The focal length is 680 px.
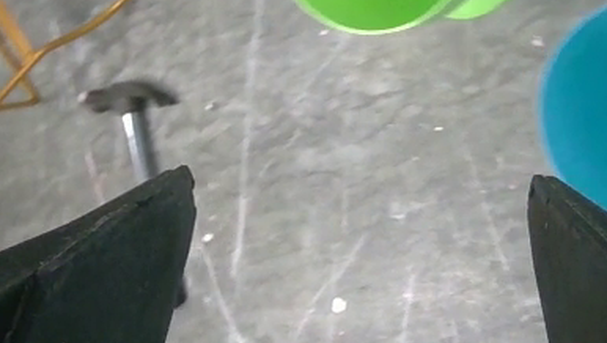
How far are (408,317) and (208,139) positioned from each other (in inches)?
7.17

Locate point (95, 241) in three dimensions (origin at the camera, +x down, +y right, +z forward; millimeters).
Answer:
(10, -30, 105)

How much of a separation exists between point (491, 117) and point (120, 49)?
0.271 meters

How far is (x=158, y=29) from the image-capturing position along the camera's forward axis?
0.487 m

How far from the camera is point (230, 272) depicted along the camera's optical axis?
1.653ft

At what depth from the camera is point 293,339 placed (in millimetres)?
493

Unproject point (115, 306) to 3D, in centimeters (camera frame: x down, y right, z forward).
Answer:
(2.1, -2.9, 11.4)

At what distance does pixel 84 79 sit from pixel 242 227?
0.540 feet

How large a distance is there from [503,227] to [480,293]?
46 mm

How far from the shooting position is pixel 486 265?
0.422m

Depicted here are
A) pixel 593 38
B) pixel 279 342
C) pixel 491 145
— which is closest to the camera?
pixel 593 38

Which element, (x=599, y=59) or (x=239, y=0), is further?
(x=239, y=0)

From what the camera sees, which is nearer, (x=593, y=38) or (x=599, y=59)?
(x=593, y=38)

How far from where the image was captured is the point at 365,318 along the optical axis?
1.528ft

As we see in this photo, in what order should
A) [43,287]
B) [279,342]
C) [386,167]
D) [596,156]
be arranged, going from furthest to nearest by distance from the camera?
1. [279,342]
2. [386,167]
3. [596,156]
4. [43,287]

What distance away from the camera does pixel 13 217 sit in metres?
0.582

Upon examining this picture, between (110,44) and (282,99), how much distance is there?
142mm

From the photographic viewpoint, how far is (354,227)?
17.90 inches

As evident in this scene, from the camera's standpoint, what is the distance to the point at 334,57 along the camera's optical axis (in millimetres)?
436

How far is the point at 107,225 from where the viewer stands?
111mm

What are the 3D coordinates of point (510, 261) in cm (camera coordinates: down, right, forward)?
(5.5, 12.8, 41.5)

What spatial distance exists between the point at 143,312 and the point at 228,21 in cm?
36.0

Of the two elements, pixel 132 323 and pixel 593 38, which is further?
pixel 593 38
